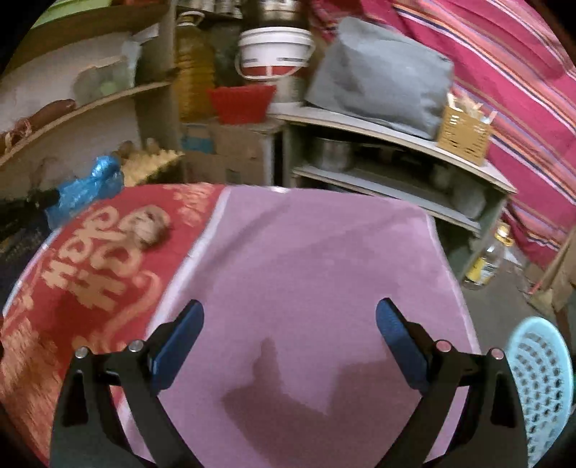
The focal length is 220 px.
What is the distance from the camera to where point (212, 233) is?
0.272 meters

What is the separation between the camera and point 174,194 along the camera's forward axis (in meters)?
0.329

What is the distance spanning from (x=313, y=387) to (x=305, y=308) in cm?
7.6

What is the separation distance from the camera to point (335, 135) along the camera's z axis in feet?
2.335

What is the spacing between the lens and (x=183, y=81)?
1.934ft

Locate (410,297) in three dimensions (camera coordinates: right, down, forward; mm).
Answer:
(131, 65, 206)

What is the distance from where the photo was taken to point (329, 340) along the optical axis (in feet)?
0.573

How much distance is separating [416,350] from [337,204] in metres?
0.275

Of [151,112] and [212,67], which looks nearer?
[151,112]

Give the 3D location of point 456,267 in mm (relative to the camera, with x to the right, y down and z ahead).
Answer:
(652, 121, 676)

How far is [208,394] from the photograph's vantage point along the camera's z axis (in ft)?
0.435

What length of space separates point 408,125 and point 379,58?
0.740 feet

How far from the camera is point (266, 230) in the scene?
27.8 cm

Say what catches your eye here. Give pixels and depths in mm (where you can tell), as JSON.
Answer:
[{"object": "purple cloth", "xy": [306, 259], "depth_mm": 245}, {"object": "light blue trash basket", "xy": [540, 378]}, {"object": "bottle", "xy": [490, 259]}]

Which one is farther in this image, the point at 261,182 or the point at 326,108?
the point at 326,108

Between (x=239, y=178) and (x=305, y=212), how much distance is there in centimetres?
41.0

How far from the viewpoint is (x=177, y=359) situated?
0.240ft

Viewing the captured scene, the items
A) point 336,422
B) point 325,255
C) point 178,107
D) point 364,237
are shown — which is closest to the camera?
point 336,422
